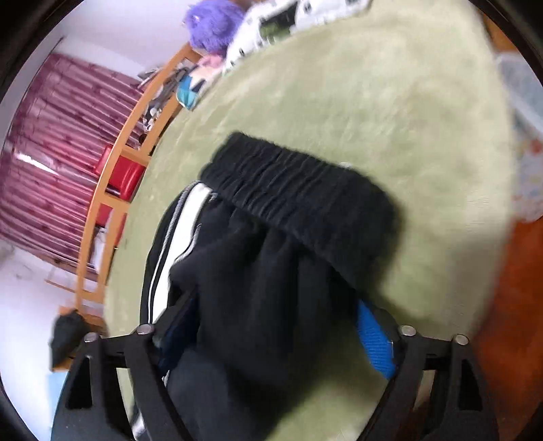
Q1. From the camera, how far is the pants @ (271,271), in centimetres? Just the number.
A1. 11.0

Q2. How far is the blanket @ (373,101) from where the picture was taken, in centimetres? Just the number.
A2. 14.9

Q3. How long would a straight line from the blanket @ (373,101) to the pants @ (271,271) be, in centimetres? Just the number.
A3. 17.0

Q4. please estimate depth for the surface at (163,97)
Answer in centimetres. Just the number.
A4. 145.2

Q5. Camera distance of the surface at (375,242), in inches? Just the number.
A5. 4.2

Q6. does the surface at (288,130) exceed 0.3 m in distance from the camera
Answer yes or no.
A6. No.

